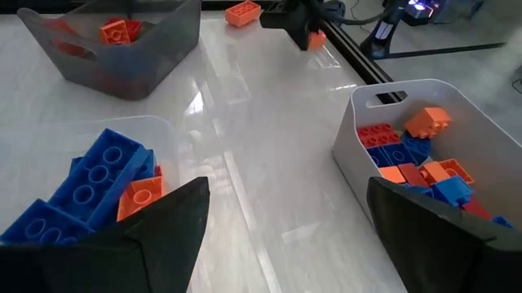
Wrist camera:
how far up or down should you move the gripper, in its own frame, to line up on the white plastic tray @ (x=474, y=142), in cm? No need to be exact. 4 cm down.
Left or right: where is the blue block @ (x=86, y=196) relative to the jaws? Left.
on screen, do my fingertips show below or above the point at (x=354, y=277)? Above.
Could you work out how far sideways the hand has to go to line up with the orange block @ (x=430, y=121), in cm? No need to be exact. 18 cm right.
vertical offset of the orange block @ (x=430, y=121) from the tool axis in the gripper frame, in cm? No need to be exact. 2 cm down.
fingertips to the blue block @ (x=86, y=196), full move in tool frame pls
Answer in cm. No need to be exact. 13 cm left / 4 cm down / 6 cm forward.
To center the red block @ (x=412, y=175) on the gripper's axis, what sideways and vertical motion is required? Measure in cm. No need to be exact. 14 cm right / 7 cm down.
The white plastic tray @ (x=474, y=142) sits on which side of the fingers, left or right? Right.
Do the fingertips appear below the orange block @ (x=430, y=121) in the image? Yes.
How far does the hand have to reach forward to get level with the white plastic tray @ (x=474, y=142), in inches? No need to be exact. Roughly 7 in.
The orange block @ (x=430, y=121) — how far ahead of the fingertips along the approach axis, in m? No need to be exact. Roughly 0.19 m.
